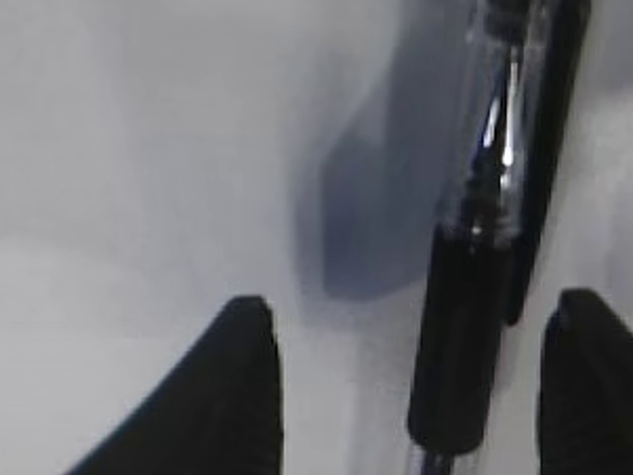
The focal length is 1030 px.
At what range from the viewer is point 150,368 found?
14.7cm

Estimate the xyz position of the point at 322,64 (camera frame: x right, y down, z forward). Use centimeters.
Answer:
(0.1, -2.1, 12.2)

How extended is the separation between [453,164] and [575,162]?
0.015 m

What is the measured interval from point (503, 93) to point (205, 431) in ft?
0.165

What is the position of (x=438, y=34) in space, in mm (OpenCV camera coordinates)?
(14, -24, 118)

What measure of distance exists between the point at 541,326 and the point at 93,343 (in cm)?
6.0

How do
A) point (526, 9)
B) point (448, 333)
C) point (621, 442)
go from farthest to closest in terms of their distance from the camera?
1. point (448, 333)
2. point (526, 9)
3. point (621, 442)

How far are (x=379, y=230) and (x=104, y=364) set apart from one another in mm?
44

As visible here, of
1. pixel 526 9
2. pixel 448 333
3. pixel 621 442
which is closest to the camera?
pixel 621 442

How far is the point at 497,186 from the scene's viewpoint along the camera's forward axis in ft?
0.391

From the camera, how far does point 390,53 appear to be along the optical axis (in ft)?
0.393

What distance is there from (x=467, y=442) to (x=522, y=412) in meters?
0.011

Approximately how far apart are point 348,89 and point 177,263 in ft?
0.111

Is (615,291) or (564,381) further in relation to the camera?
(615,291)

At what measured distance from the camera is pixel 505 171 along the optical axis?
0.118 meters

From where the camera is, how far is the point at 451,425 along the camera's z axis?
13.6 centimetres

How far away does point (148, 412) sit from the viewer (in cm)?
9.4

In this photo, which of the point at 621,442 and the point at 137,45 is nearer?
the point at 621,442

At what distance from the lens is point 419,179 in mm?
128

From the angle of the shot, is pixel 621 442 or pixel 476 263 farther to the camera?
pixel 476 263

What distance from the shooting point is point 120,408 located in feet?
0.497

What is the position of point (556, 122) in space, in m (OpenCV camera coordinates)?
(0.028, -0.013, 0.117)

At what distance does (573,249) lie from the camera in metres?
0.130
